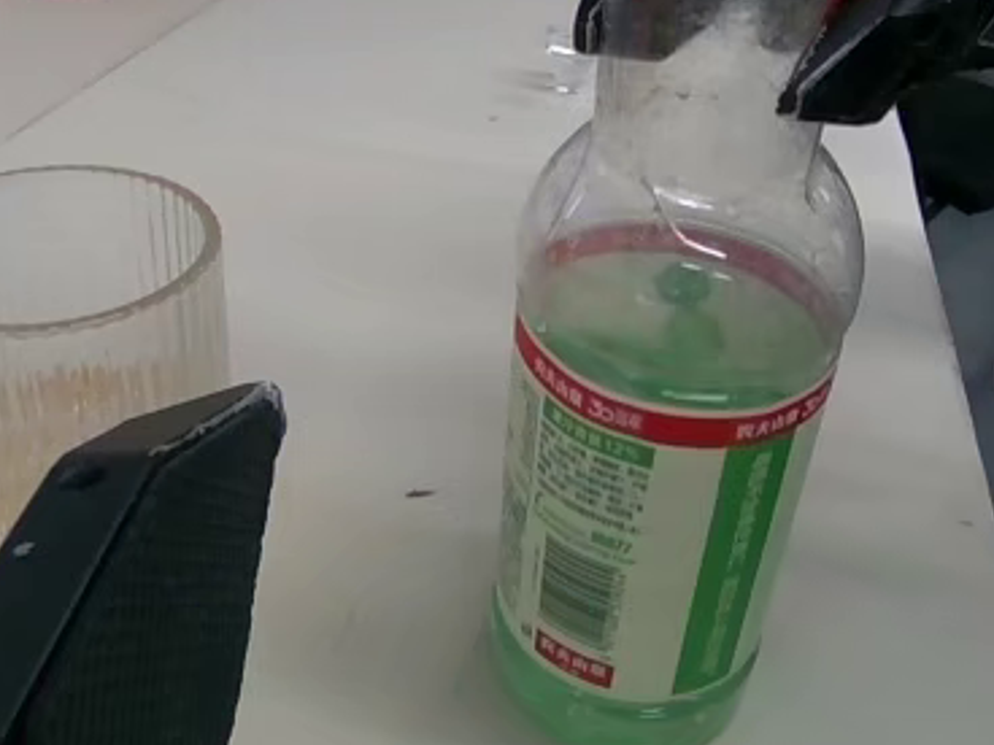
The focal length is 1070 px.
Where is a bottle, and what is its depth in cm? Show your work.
Pixel: (692, 238)
Opposite edges: (519, 244), (861, 272)
Size in pixels = √((861 − 519)² + (272 − 244)²) = 343 px
Physical size ≈ 6.2 cm
Depth = focal length × physical size ÷ size in pixels = 1070 × 6.2 ÷ 343 = 19.3 cm
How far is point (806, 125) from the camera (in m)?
0.175
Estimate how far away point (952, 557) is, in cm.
29.9
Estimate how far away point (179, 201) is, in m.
0.238
